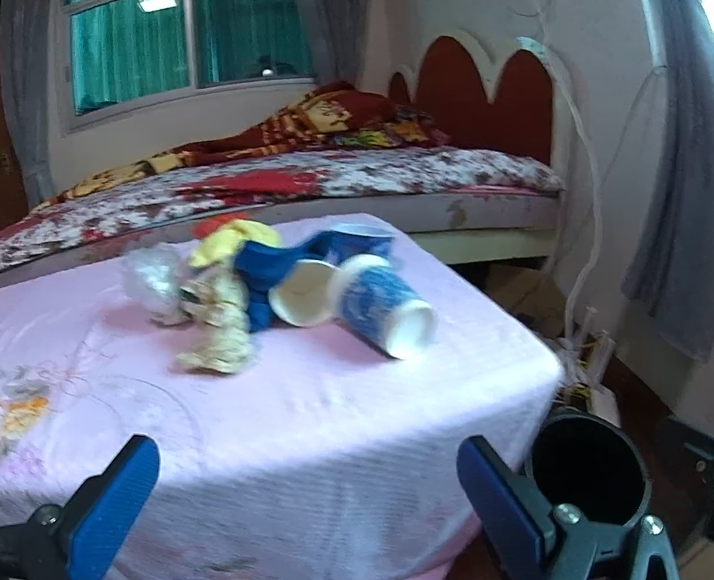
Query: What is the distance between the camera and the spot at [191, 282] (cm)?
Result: 35 centimeters.
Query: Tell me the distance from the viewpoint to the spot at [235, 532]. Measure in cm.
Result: 24 centimeters.
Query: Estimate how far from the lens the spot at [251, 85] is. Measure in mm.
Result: 1856 millimeters.
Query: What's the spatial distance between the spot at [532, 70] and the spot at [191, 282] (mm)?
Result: 1253 millimeters.
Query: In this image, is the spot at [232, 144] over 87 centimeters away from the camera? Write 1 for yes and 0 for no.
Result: 1
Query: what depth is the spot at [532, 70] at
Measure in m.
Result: 0.95 meters.
